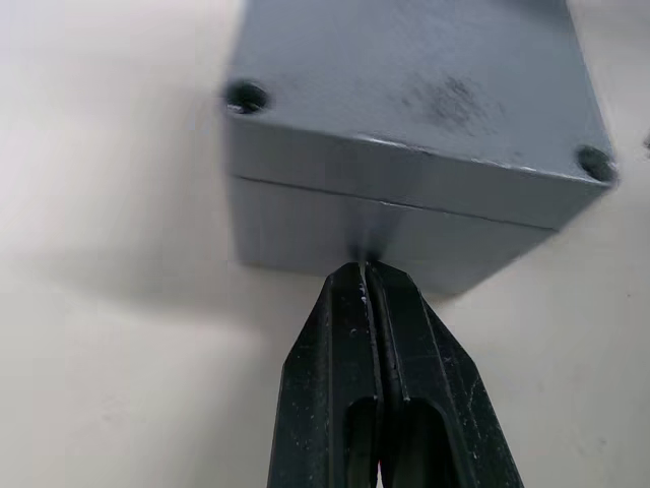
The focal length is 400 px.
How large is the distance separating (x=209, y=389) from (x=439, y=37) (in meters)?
0.088

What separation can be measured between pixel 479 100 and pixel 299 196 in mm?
38

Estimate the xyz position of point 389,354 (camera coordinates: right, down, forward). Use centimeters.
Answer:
(1.0, 1.8, 6.4)

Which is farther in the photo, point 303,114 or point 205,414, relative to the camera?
point 205,414

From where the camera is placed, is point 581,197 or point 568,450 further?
point 568,450

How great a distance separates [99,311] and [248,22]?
0.240ft

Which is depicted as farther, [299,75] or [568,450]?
[568,450]

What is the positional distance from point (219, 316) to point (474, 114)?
7.2cm

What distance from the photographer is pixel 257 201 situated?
0.076 metres

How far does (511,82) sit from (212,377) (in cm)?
8.9

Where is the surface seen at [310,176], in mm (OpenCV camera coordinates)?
(-3, -12, 72)

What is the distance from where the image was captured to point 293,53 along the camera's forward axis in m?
0.070

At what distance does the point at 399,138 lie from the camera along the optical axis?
2.57 inches

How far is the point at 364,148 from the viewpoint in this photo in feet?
0.218

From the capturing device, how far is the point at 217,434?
83mm

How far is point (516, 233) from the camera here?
3.12 inches

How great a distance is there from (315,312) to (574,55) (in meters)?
0.079

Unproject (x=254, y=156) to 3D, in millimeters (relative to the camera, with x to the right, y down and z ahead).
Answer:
(-12, -14, 66)

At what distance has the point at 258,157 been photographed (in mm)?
66

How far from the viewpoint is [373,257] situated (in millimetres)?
94

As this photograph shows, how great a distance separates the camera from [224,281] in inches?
4.01
